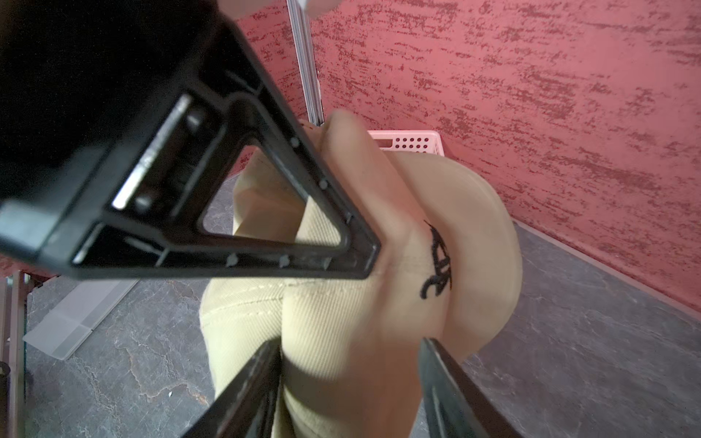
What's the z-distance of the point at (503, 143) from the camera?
That's 424 millimeters.
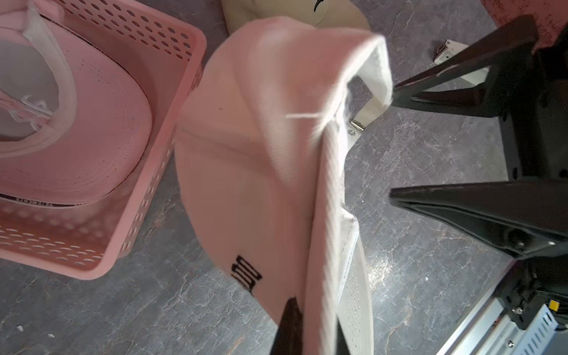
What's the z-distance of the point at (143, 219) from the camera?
That's 327 millimeters.
